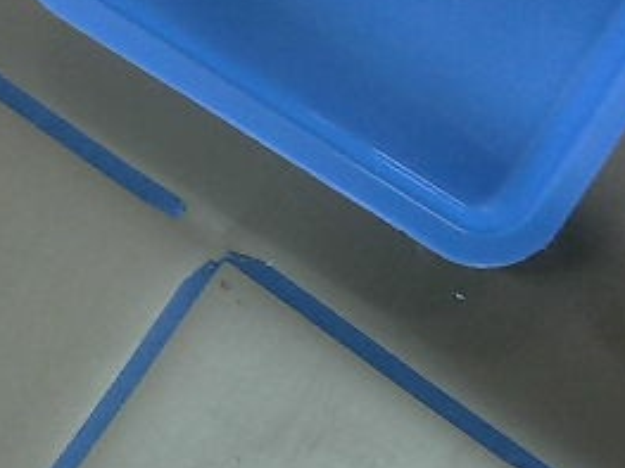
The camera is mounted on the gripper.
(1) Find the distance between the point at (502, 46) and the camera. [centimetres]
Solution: 50.6
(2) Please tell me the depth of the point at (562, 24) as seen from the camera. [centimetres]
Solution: 50.6
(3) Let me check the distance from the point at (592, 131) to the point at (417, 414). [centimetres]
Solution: 14.9
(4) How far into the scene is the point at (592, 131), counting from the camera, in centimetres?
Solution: 48.1
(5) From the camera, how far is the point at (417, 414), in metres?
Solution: 0.517
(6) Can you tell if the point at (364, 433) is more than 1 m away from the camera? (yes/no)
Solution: no
